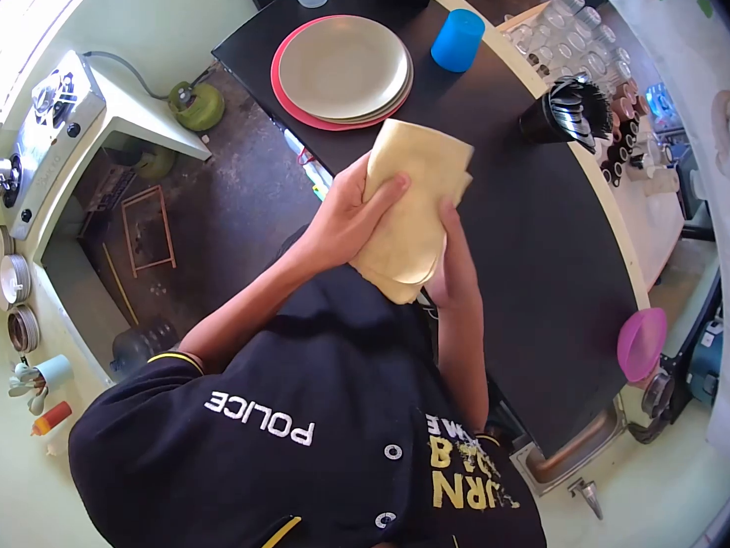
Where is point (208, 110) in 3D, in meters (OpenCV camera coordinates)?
(-0.741, -0.810, 1.187)

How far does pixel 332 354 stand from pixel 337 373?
35mm

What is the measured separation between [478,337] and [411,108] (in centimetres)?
37.4

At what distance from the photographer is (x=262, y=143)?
140.2 cm

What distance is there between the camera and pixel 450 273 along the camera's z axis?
330 millimetres

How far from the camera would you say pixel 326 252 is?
11.71 inches

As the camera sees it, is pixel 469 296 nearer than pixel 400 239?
No

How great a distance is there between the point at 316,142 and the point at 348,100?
0.09 metres

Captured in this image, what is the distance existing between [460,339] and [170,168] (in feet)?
5.65

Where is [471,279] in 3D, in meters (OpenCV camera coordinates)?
(0.124, 0.006, 0.339)

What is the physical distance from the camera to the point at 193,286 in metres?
1.60

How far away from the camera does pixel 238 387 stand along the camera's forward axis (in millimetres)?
204

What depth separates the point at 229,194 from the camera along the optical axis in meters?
1.46

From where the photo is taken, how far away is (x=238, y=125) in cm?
135.9

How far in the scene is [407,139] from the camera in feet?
0.82

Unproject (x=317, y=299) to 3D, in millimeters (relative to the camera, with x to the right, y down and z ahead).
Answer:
(-65, 35, 417)

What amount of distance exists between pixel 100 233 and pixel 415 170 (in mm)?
2177

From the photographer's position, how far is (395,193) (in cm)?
28.1

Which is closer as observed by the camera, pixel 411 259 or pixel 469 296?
pixel 411 259

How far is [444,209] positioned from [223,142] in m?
1.51
